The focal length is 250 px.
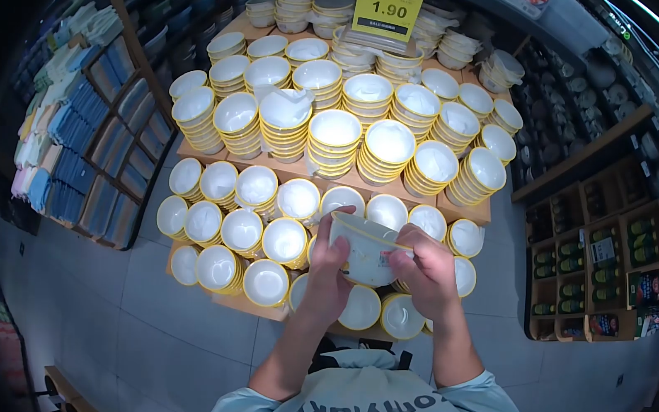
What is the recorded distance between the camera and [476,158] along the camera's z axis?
0.577m

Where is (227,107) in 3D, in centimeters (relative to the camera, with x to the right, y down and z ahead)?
(-25.4, -24.4, 55.6)

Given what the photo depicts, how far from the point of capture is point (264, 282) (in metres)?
0.629

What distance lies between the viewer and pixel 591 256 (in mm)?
1028

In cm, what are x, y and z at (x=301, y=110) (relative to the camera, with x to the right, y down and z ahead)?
(-6.7, -21.5, 54.6)

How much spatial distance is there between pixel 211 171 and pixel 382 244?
1.964 ft

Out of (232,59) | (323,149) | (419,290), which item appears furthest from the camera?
(232,59)

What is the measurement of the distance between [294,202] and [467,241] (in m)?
0.537

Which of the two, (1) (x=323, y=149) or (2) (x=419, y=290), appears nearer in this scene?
(2) (x=419, y=290)

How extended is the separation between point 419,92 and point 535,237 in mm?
2049

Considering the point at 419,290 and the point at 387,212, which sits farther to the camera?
the point at 387,212

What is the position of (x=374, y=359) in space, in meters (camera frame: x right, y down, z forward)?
(0.088, 0.327, 0.462)

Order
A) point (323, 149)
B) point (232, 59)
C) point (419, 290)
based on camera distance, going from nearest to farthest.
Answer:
point (419, 290), point (323, 149), point (232, 59)

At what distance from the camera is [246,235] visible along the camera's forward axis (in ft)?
2.221

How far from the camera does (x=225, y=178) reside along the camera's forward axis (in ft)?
2.214

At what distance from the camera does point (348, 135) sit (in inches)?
21.40

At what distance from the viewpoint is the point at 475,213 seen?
678mm

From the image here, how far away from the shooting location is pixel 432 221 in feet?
2.257

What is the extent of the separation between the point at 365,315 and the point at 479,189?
0.445 metres

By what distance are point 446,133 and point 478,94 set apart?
218mm

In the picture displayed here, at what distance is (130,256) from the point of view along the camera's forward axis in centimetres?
151.8

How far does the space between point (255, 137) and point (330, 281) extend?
1.513 ft
